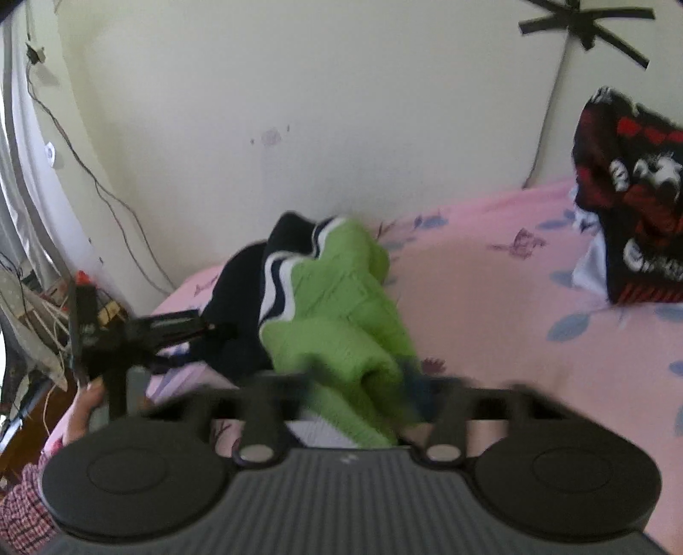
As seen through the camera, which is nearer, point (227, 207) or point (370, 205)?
point (370, 205)

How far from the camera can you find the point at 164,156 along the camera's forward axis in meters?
0.552

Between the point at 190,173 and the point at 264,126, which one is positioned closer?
the point at 264,126

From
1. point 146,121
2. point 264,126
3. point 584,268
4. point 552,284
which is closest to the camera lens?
point 584,268

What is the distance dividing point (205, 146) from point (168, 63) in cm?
20.2

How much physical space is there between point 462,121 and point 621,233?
26.8 centimetres

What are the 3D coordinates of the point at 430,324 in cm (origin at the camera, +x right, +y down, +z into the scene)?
(7.0, 3.7, 28.5)

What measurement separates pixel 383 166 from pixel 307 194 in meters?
0.141

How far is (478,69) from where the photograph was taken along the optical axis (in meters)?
0.309

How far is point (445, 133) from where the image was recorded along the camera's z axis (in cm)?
37.9

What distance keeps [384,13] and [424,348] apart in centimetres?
40.8

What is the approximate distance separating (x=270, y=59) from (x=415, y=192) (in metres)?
0.306

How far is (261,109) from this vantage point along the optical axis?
435 millimetres

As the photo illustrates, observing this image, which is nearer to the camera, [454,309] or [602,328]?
[602,328]

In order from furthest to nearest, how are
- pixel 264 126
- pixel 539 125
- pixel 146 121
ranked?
pixel 146 121, pixel 264 126, pixel 539 125

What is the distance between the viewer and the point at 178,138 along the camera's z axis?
1.691 feet

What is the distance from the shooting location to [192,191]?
0.586 metres

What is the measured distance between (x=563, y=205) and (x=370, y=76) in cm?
31.3

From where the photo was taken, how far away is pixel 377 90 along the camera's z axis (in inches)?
14.58

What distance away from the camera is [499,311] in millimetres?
260

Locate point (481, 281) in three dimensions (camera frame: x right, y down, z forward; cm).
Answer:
(12.9, -0.3, 30.5)

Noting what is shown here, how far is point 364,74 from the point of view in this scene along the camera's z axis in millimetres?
360

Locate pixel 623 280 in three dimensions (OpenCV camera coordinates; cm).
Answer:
(20.3, -0.3, 17.6)
